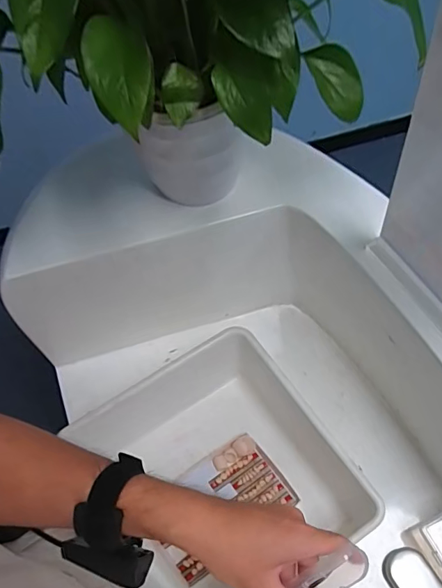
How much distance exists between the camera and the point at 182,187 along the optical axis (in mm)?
629

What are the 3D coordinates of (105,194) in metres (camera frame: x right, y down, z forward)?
(-0.135, -0.097, 0.685)

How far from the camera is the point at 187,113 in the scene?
0.505m

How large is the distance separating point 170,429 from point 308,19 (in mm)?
498

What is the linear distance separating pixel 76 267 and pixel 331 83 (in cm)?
35.6

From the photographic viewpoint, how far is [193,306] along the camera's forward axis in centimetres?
75.0

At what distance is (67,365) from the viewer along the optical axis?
2.570ft

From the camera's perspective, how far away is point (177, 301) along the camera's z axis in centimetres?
73.6

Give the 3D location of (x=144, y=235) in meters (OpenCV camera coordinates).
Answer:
(-0.086, -0.048, 0.649)

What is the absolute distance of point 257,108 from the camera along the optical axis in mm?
455

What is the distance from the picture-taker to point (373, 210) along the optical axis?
624mm

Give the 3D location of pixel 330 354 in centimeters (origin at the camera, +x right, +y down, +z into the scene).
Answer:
(18.1, 10.9, 72.8)

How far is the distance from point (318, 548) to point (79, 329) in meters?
0.526

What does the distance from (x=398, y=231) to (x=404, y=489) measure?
1.161ft

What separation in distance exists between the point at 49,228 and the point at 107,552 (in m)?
0.440

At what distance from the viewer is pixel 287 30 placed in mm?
430

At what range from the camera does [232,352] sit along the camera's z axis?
716 mm

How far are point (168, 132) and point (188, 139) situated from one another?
21 mm
